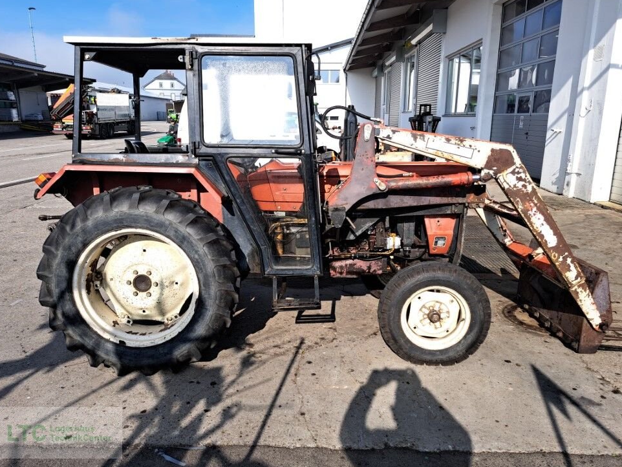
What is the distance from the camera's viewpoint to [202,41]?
9.54ft

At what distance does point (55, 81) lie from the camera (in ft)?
120

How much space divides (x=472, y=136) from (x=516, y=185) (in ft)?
28.5

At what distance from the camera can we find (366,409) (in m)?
2.69

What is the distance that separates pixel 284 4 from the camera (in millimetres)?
29146

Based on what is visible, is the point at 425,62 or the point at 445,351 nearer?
the point at 445,351

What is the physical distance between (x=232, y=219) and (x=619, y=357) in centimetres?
295

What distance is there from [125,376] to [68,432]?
0.55 metres

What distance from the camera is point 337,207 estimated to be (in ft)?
10.3

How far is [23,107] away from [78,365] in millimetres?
40773

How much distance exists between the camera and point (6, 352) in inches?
131

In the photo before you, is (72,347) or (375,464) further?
(72,347)

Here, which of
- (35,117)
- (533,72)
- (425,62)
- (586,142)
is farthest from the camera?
(35,117)

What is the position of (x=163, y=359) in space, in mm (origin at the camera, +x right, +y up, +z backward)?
(-962, -826, -2931)

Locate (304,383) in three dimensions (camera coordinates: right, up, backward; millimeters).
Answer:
(-41, -982, -2946)

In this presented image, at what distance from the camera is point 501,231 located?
3713mm

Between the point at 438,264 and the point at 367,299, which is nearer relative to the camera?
the point at 438,264

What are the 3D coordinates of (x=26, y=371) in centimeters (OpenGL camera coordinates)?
(-196, -95, -308)

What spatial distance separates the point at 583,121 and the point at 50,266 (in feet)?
25.7

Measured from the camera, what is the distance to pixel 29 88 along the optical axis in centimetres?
3687

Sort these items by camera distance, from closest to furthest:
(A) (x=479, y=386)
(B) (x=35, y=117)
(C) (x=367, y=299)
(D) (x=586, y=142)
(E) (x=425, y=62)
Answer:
(A) (x=479, y=386), (C) (x=367, y=299), (D) (x=586, y=142), (E) (x=425, y=62), (B) (x=35, y=117)

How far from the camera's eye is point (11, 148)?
65.4ft

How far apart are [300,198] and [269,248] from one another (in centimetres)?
41
